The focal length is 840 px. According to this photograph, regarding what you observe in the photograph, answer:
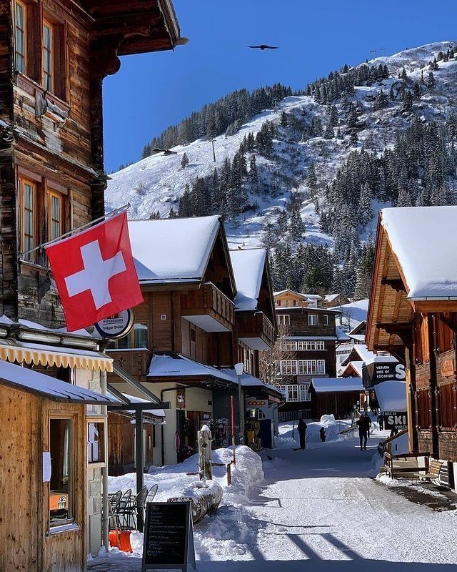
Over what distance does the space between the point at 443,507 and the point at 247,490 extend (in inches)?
235

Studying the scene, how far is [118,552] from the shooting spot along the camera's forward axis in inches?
502

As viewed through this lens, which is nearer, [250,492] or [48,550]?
[48,550]

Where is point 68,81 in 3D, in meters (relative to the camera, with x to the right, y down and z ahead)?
(-2.69, -3.44, 14.08)

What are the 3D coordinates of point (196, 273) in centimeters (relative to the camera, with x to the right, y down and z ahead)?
(-119, -47, 3128)

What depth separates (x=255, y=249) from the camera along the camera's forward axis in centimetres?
4800

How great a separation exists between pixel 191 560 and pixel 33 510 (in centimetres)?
225

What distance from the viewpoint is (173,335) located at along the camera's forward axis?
31.9m

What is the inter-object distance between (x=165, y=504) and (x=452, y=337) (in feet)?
37.9

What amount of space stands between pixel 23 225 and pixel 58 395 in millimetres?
4075

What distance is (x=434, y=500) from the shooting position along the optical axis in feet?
61.6

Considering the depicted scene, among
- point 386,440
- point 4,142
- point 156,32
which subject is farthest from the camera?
point 386,440

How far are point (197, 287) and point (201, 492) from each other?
1634cm

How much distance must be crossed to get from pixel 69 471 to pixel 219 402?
29312mm

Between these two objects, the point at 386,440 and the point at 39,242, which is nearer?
the point at 39,242

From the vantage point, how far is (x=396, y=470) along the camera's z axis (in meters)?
24.5

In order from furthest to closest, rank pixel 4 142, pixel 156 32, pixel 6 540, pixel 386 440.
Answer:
pixel 386 440 > pixel 156 32 > pixel 4 142 > pixel 6 540

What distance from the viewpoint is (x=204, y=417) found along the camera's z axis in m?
37.5

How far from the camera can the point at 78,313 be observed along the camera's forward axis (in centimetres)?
1117

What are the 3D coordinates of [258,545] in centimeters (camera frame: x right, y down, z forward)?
(47, 403, 1300)

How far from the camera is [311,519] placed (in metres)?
16.4

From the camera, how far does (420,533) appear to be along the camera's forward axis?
13844 mm

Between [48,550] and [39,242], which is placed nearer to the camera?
[48,550]
